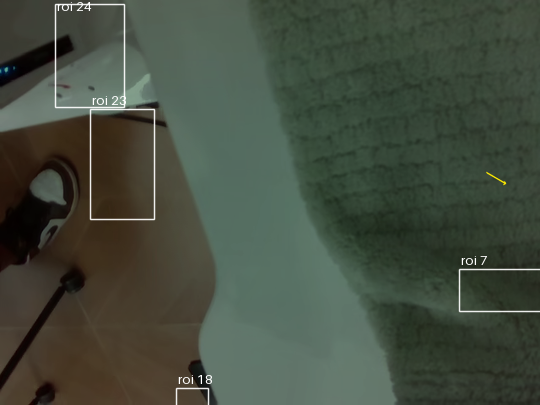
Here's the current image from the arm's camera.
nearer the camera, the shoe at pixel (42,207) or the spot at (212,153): The spot at (212,153).
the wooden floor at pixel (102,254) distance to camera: 1212 mm.
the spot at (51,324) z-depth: 1372 mm.
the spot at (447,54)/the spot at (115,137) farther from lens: The spot at (115,137).
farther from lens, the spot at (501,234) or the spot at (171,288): The spot at (171,288).
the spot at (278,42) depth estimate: 154 mm.
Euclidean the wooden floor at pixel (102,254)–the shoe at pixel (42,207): 172 mm.
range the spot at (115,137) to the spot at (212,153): 930 mm.
